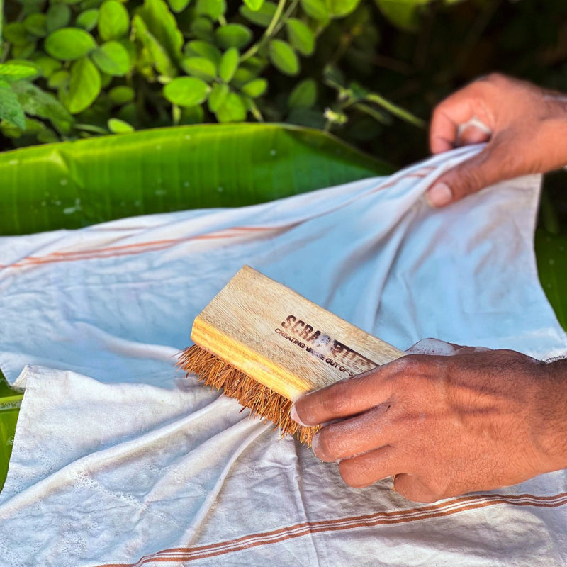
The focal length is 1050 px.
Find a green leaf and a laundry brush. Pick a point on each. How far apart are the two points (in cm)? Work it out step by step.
Green leaf: at (153, 49), depth ~ 84.9 cm
Laundry brush: at (276, 349), depth ~ 64.2 cm
Offset in the image plane ~ 25.0 cm
Depth offset = 84.9 - 64.2 = 20.7 cm
Total distance = sqrt(offset in the image plane**2 + depth offset**2) = sqrt(25.0**2 + 20.7**2) = 32.5 cm
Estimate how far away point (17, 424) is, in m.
0.673
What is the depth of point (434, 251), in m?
0.803
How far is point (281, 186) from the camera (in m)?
0.864
